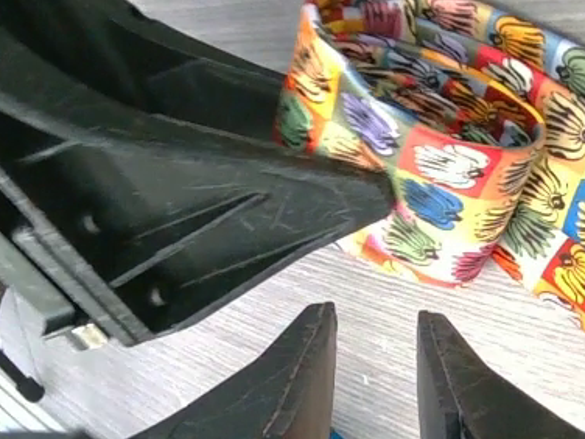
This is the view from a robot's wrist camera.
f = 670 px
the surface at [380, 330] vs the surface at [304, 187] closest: surface at [304, 187]
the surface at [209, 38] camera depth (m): 0.295
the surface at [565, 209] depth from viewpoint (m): 0.177
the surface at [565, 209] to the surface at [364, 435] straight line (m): 0.150
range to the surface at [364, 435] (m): 0.284
